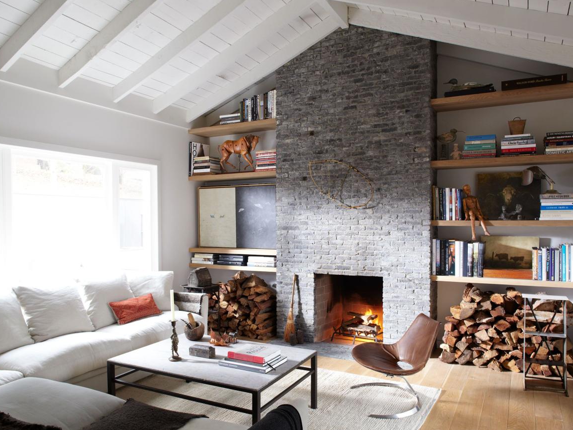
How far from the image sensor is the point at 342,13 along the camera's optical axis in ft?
14.3

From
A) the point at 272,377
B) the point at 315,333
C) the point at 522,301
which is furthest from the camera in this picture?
the point at 315,333

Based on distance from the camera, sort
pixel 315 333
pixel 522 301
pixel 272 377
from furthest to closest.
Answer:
pixel 315 333 > pixel 522 301 > pixel 272 377

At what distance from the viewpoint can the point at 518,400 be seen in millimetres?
3398

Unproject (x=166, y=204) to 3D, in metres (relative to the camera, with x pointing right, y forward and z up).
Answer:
(-1.46, 5.43, 0.13)

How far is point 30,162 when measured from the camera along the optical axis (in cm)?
411

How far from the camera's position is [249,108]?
17.7 ft

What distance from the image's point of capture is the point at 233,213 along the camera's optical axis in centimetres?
559

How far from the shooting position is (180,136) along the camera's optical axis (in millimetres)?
5666

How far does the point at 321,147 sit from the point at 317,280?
1488 mm

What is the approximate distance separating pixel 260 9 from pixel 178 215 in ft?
8.72

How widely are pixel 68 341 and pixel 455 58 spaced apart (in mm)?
4428

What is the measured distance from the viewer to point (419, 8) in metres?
3.56

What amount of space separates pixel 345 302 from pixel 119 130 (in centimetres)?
327

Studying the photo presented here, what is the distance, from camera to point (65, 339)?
3.45 meters

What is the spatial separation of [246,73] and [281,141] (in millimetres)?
912

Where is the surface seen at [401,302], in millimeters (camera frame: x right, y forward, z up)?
(1159, 4511, -878)

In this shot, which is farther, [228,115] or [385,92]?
[228,115]

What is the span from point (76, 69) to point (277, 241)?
268 cm

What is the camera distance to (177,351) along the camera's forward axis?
10.4ft

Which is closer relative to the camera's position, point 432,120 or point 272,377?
point 272,377

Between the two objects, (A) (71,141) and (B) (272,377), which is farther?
(A) (71,141)

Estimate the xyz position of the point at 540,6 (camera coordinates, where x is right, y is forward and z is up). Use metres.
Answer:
(1.78, 3.08, 1.46)
